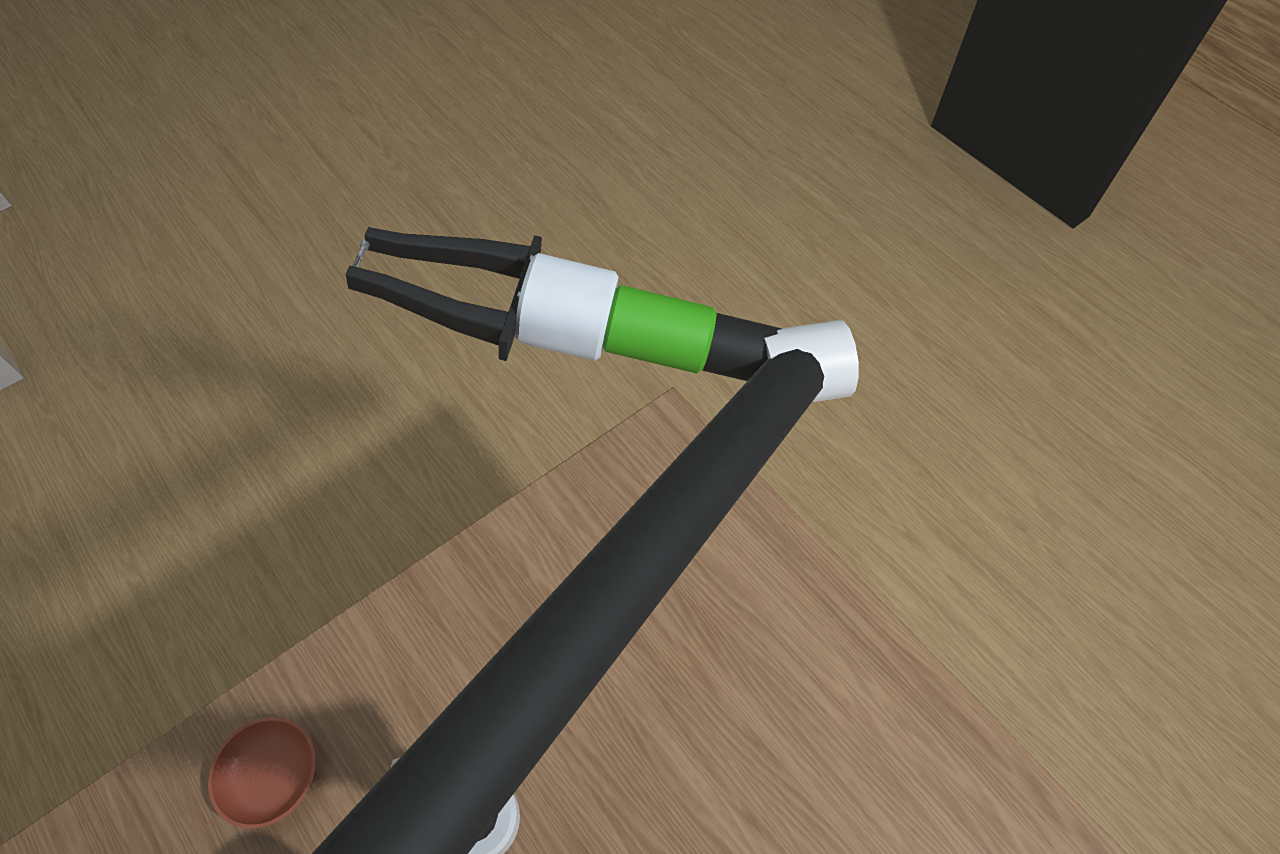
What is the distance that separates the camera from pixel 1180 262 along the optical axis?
207.2 centimetres

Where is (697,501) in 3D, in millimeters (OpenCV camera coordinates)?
(30, 39, 460)

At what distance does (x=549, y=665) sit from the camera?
36.1 centimetres

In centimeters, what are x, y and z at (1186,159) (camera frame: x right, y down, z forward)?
(140.5, -68.8, 224.7)

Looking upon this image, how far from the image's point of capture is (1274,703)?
1.56m

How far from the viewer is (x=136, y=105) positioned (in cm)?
231.5

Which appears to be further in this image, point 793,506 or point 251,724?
point 793,506

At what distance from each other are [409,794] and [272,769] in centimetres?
56.8

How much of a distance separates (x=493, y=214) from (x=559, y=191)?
0.576 feet

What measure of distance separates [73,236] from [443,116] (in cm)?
93.5

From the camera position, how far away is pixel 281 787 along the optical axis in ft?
2.55

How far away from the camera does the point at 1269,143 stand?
2.28 metres

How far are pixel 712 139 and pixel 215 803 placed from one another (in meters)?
1.94

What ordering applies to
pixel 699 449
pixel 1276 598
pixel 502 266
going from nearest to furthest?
pixel 699 449 → pixel 502 266 → pixel 1276 598

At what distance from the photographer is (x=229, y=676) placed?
5.134 ft

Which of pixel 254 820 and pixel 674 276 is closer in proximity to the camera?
pixel 254 820

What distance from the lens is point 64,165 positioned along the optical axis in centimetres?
220.1
